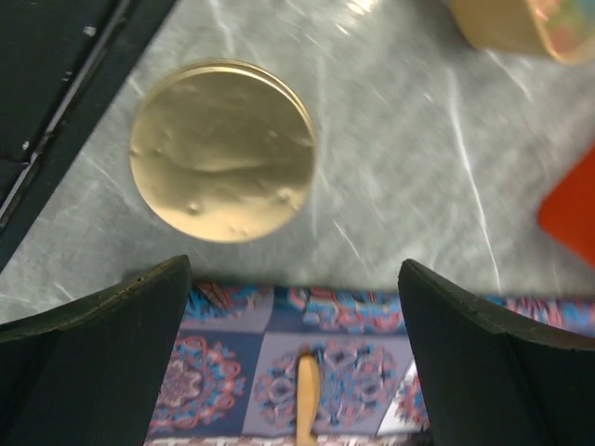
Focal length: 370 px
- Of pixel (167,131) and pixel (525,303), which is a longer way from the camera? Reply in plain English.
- Ranking pixel (167,131) and pixel (525,303) by depth, the farther comes out as pixel (525,303).
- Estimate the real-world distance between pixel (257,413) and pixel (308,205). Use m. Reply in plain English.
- Going straight from pixel (257,413) to pixel (308,205) covers 0.177 meters.
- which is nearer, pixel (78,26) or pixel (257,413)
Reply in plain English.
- Pixel (78,26) and pixel (257,413) differ in depth, and the closer of them is pixel (78,26).
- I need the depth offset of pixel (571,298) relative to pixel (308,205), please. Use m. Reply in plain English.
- The camera's distance to pixel (571,298) is greater than its distance to pixel (308,205) by 0.070 meters.
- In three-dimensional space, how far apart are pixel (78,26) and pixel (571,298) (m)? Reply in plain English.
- The distance of pixel (78,26) from pixel (571,298) is about 0.335 meters.
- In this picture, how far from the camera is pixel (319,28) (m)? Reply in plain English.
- The distance from the camera to pixel (319,28) is 0.153 meters.
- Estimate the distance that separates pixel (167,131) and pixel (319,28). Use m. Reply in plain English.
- The distance of pixel (167,131) from pixel (319,28) is about 0.078 meters.
